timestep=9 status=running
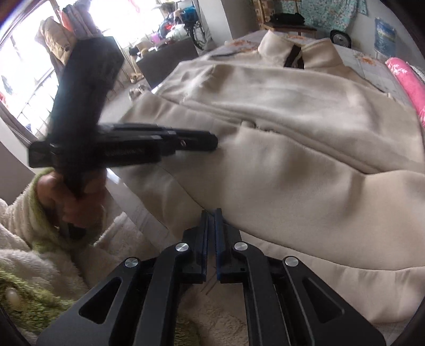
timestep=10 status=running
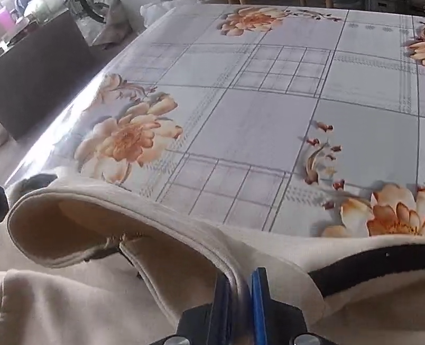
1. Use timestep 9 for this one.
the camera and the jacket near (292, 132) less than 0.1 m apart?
No.
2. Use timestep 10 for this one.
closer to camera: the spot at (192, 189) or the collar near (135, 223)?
The collar near (135, 223) sits closer.
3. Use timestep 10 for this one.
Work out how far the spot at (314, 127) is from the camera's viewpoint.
Roughly 0.279 m from the viewpoint.
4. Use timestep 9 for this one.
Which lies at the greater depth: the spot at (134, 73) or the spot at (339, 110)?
The spot at (134, 73) is deeper.
